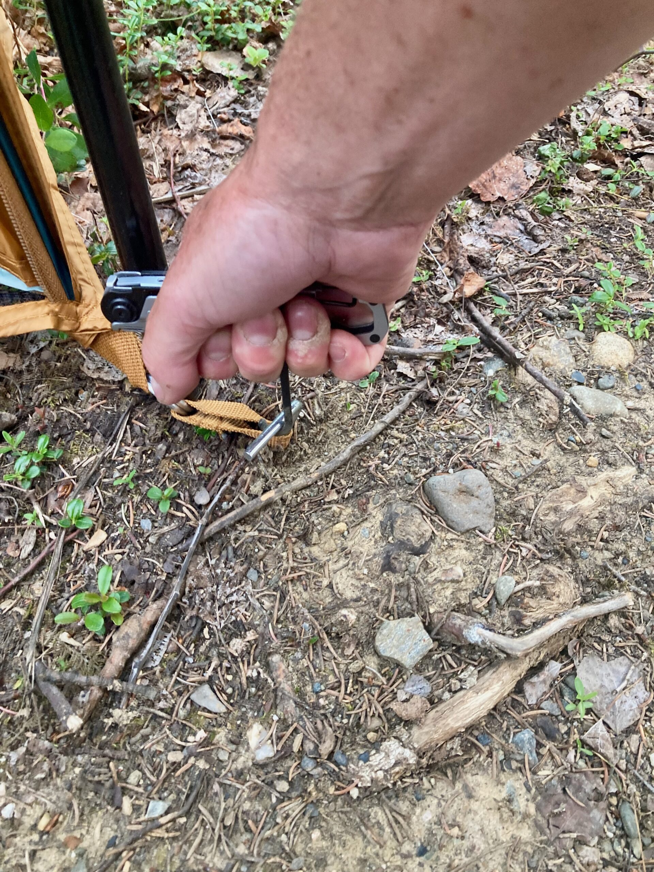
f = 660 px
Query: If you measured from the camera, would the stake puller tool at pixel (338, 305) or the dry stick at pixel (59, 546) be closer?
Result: the stake puller tool
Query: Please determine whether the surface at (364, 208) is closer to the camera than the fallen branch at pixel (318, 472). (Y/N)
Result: Y
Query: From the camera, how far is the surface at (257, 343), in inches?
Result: ~9.7in
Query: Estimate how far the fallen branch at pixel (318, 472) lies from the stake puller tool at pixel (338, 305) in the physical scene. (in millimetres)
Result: ~96mm
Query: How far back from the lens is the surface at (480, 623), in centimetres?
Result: ~28.3cm
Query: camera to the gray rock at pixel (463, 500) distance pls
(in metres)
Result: ~0.314m
